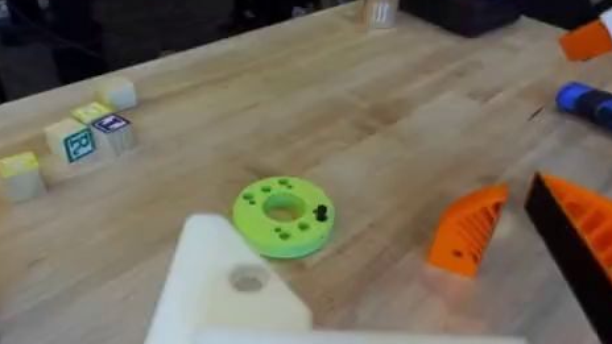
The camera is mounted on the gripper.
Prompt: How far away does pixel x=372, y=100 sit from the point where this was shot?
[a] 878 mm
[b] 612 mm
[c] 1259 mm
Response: [b] 612 mm

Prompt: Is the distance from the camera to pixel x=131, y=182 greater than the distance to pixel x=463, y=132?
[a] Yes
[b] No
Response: [b] No

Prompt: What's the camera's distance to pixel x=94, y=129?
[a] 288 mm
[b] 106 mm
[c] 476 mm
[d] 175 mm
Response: [c] 476 mm

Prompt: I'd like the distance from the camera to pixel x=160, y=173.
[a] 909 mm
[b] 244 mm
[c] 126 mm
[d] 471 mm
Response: [d] 471 mm

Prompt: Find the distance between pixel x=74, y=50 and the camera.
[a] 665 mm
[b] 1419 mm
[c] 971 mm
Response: [b] 1419 mm

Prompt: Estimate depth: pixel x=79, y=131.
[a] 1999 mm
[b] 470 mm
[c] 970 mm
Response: [b] 470 mm

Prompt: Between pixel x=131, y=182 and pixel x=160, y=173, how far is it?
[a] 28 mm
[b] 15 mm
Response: [a] 28 mm

